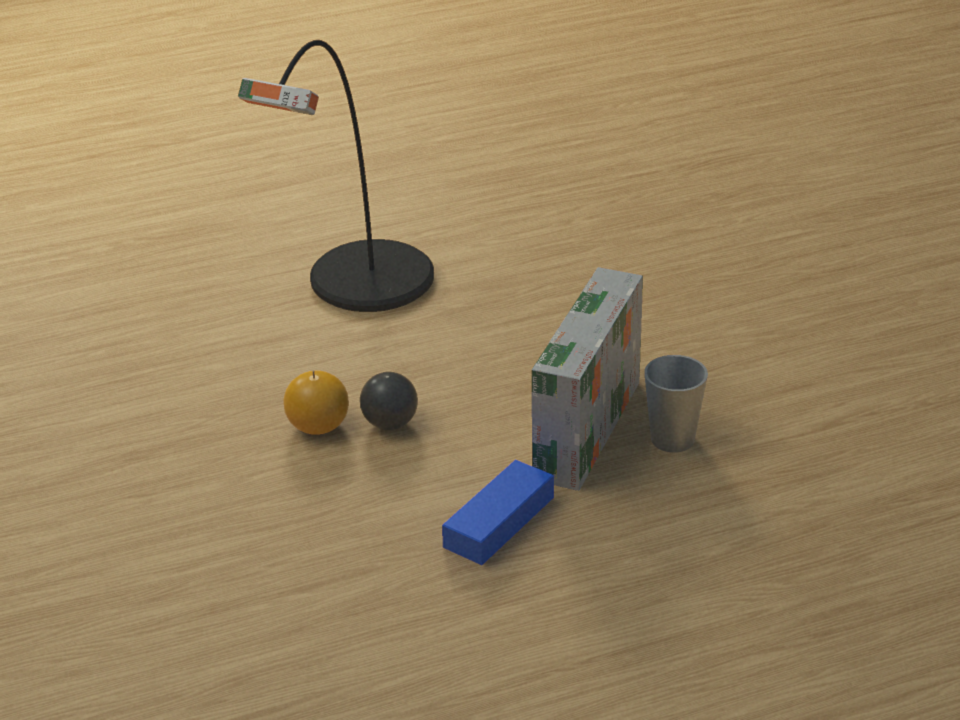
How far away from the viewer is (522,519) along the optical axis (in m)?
2.012

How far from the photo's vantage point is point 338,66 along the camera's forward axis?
7.285 feet

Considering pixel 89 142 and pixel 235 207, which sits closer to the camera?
pixel 235 207

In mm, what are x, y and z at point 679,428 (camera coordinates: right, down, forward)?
(232, 80, 2101)

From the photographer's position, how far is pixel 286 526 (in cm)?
203.1

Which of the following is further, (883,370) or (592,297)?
(883,370)

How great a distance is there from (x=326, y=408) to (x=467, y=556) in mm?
276

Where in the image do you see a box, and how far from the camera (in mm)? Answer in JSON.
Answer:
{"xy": [586, 376], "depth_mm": 2002}

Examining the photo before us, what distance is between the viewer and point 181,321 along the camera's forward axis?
2.381 metres

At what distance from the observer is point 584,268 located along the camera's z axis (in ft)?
8.093

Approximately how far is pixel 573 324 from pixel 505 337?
27.3cm

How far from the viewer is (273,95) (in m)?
2.088

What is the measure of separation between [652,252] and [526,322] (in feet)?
0.804

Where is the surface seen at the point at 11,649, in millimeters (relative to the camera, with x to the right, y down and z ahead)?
(-486, 301, 1877)

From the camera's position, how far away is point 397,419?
2.139 m

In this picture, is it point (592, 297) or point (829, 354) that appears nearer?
point (592, 297)

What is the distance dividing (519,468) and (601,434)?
0.400ft

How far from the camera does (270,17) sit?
124.97 inches

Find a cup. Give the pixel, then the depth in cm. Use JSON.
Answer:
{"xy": [674, 400], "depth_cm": 207.2}
